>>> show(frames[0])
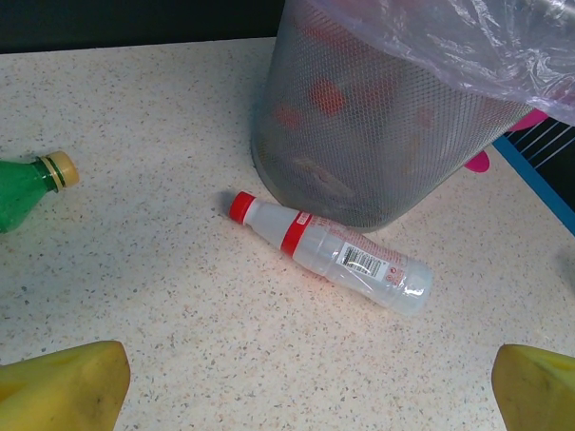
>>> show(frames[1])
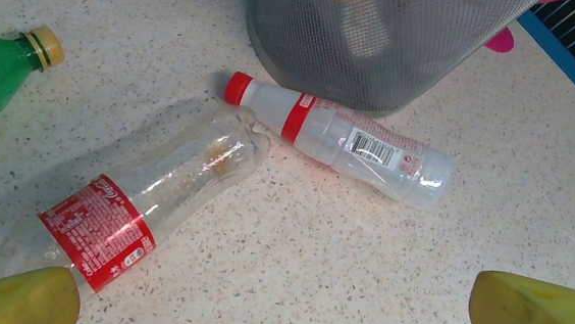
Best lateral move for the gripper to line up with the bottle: right.
